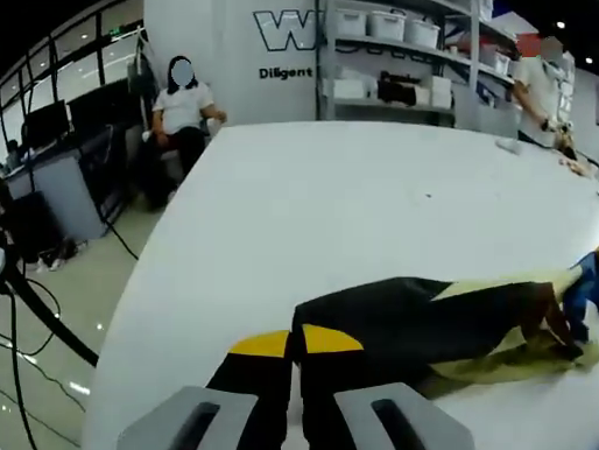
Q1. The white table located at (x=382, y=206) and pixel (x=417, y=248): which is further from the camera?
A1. The white table located at (x=382, y=206)

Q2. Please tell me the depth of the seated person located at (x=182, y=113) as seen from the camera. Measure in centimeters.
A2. 159.4 centimeters

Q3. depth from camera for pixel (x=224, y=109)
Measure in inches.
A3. 85.5 inches

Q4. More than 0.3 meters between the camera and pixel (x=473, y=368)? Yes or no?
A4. No

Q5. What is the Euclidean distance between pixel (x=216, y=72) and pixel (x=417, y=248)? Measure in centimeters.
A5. 224.4 centimeters

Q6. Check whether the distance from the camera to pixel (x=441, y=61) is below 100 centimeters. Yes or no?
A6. No

